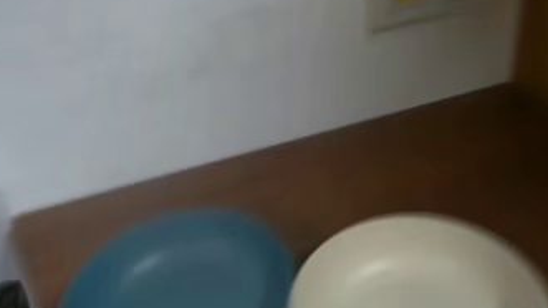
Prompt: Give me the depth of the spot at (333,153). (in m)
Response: ~0.672 meters

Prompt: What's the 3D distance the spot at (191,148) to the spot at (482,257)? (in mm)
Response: ~358 millimeters

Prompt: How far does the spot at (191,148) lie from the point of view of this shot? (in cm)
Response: ~66.7 centimeters

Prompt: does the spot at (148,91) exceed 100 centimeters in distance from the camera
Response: no

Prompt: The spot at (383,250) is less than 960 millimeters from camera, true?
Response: yes

